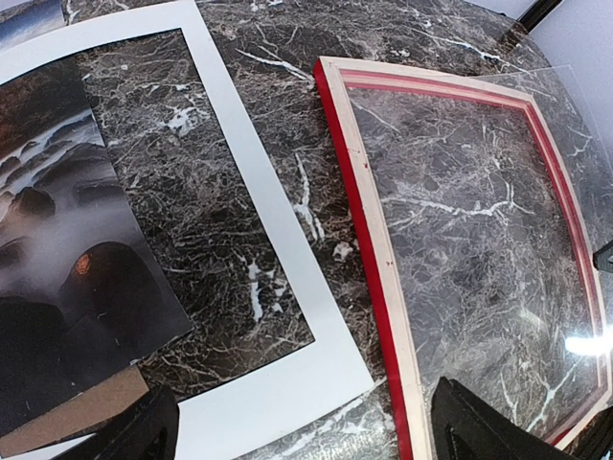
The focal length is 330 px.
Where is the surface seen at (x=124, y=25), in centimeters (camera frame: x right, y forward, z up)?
(-17.2, 24.9, 20.3)

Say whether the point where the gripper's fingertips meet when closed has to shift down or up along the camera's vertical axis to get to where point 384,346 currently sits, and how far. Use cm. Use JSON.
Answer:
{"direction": "down", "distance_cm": 2.8}

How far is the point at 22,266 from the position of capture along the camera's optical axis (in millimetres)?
171

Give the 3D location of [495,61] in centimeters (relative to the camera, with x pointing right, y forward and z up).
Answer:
(30.2, 39.5, 25.9)

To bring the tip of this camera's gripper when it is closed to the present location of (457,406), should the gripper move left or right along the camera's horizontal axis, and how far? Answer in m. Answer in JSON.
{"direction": "right", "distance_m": 0.042}

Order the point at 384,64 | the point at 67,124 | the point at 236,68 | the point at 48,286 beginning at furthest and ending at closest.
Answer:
the point at 384,64 > the point at 236,68 > the point at 67,124 > the point at 48,286

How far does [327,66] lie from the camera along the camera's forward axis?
0.862ft

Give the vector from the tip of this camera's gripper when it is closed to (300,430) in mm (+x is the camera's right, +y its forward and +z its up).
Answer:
(-1, 101, -80)

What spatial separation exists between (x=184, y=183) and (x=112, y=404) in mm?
159

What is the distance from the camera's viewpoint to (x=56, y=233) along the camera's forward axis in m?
0.184

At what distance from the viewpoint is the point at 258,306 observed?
212mm

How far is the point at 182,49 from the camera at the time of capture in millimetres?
257

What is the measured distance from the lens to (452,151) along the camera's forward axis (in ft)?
0.983

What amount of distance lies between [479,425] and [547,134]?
0.464 metres

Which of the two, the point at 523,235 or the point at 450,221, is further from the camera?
the point at 523,235

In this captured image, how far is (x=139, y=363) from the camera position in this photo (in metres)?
0.181

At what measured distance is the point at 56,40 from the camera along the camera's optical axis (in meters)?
0.223

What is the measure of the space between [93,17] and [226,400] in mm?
374

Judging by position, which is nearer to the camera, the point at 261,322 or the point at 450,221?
the point at 261,322

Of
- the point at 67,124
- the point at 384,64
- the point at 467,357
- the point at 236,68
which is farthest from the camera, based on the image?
the point at 384,64

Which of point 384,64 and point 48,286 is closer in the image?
point 48,286

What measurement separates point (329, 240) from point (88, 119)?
0.691ft

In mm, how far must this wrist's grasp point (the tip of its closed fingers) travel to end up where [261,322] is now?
120

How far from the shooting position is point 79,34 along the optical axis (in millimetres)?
233

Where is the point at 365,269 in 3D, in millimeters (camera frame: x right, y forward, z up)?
(49, 236, -28)

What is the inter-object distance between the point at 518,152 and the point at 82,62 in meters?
0.486

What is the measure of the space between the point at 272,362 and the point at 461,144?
0.278 meters
